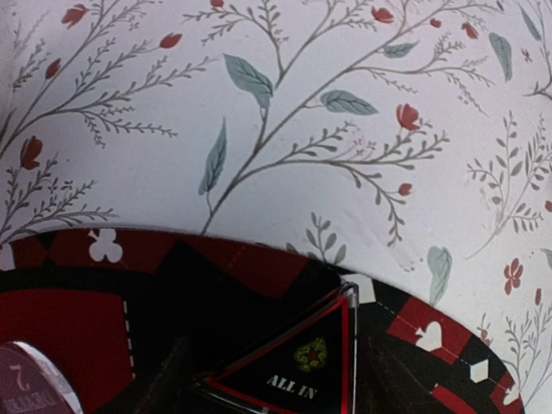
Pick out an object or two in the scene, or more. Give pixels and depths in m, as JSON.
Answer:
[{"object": "flowered white tablecloth", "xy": [285, 129], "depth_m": 0.105}]

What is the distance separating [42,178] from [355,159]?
129 millimetres

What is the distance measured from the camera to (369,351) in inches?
3.09

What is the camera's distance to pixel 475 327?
0.342ft

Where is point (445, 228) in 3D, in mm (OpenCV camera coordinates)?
(70, 10, 106)

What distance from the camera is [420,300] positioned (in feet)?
0.33

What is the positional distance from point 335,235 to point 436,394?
9.0 cm

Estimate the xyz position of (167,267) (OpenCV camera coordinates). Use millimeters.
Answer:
(-37, 23, 97)

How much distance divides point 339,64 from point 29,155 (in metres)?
0.14

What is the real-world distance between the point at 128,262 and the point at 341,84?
10.5 centimetres

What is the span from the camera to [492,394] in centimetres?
10.0

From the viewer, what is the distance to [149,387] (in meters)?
0.06

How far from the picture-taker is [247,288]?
0.10 m

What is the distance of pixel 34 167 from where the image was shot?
99 millimetres

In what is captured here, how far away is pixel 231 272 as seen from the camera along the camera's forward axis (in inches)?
3.88
